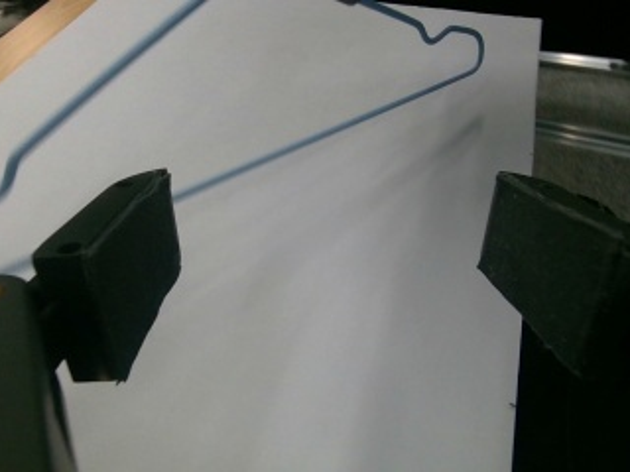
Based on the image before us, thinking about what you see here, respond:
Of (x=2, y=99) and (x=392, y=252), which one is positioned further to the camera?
(x=2, y=99)

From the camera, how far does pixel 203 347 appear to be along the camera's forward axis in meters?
0.26

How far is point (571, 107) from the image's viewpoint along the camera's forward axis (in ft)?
3.80

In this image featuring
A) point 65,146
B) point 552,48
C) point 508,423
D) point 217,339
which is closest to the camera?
point 508,423

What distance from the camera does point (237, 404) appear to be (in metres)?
0.23

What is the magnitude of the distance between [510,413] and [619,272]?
7.32 inches

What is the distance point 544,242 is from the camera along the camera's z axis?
0.09 metres

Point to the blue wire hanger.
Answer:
(284,148)

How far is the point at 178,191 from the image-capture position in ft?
1.07

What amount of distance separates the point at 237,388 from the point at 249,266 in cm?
8.1

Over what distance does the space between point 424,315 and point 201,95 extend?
28.5cm

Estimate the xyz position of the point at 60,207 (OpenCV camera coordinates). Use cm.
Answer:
(-19.7, -2.2, 32.2)

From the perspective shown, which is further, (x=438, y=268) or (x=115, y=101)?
(x=115, y=101)

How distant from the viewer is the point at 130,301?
84mm

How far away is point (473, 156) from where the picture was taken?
13.38 inches

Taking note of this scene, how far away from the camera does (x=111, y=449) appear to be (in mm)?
223

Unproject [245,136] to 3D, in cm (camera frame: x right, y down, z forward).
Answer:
(-6.0, -8.5, 36.1)

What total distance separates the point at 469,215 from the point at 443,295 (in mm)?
71
